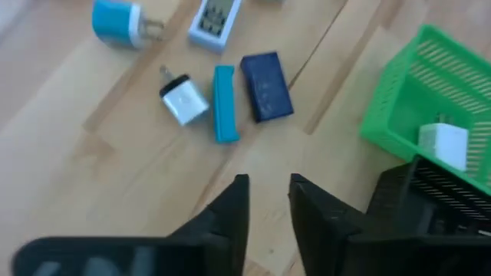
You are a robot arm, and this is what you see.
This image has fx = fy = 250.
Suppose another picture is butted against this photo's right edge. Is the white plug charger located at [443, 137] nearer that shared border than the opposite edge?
Yes
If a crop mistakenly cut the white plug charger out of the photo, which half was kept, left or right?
Left
